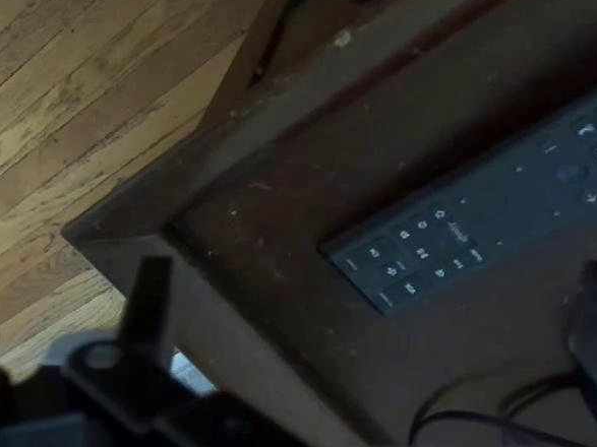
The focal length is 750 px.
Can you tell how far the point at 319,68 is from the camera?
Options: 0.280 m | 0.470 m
0.280 m
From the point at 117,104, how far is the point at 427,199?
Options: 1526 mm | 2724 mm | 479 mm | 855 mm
855 mm
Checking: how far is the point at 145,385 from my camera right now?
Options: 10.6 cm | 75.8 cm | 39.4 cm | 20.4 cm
10.6 cm
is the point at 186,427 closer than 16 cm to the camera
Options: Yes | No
Yes
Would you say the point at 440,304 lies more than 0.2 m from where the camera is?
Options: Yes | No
Yes
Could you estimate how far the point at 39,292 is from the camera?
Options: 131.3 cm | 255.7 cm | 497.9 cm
131.3 cm
